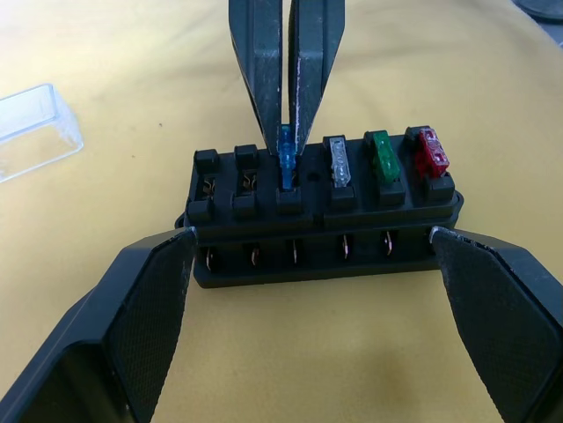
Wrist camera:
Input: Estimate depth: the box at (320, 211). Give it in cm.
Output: It's 11.2 cm away.
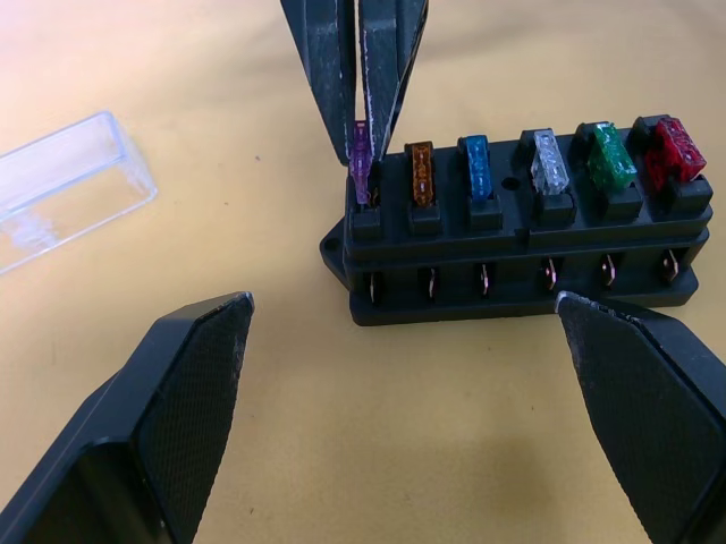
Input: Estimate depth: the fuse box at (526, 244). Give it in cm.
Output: It's 11.2 cm away.
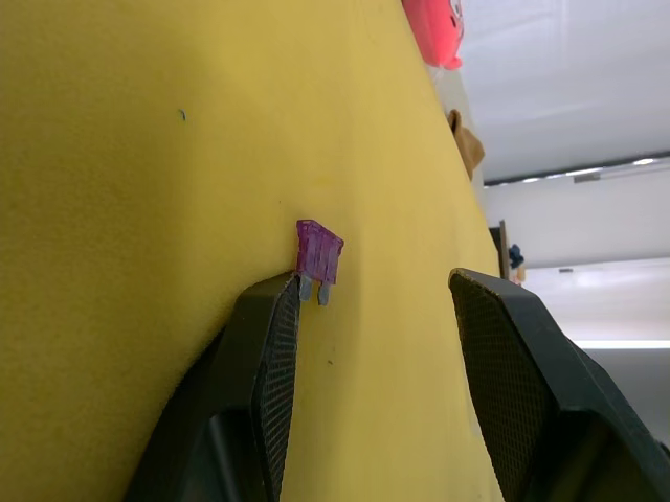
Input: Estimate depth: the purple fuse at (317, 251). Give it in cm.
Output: It's 10.8 cm away.
